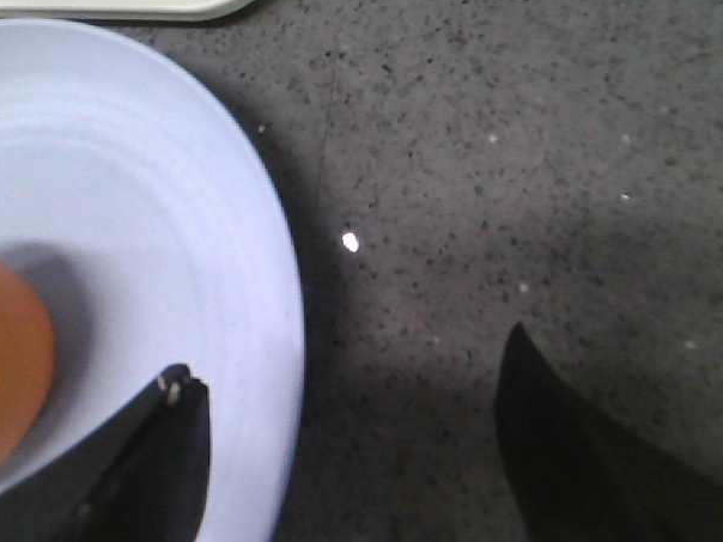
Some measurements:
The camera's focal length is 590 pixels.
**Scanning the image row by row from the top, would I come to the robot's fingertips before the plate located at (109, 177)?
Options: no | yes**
no

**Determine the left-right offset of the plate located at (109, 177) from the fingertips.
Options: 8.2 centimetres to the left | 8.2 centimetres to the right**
8.2 centimetres to the left

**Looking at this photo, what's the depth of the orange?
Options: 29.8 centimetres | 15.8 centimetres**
15.8 centimetres

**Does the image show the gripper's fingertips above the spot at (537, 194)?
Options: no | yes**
no

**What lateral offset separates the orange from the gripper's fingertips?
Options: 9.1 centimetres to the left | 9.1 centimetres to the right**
9.1 centimetres to the left

